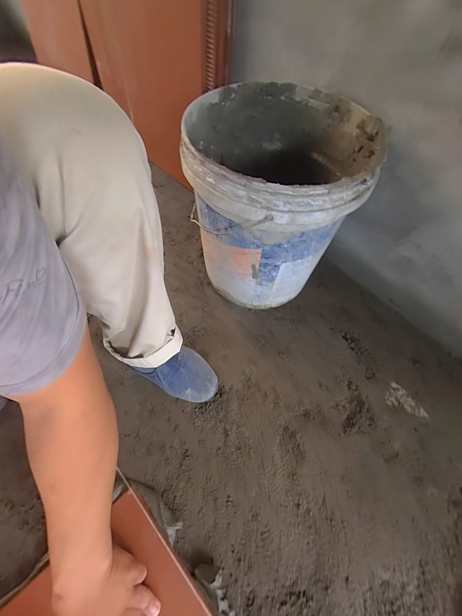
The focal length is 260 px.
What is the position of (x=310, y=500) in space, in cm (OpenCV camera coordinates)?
(13.7, 33.0, 45.0)

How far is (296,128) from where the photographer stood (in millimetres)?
514

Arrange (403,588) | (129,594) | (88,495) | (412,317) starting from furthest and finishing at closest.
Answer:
(412,317)
(403,588)
(129,594)
(88,495)

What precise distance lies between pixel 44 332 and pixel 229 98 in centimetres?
49.5

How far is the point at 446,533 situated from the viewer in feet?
1.425

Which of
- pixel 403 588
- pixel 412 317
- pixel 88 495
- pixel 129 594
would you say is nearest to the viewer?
pixel 88 495

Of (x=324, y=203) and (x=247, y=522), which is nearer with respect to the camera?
(x=324, y=203)

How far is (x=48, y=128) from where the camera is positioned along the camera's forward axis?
166 millimetres

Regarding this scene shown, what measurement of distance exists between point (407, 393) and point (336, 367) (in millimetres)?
151

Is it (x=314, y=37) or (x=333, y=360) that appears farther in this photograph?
(x=333, y=360)

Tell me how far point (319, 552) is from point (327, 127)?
72.4 centimetres

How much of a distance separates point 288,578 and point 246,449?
0.182 metres

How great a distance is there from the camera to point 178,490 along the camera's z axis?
449 mm

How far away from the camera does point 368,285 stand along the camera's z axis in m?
0.659

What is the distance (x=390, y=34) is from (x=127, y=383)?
69.2 centimetres

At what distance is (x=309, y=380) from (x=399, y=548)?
28.8 centimetres

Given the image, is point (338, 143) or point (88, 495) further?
point (338, 143)

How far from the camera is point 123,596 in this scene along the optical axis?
1.034 ft

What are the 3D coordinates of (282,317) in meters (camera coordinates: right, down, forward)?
(0.122, 0.023, 0.627)

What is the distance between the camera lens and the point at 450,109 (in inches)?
14.35

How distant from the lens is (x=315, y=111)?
481 mm

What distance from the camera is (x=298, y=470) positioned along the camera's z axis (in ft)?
1.546

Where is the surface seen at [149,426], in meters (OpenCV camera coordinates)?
(-0.155, 0.225, 0.500)
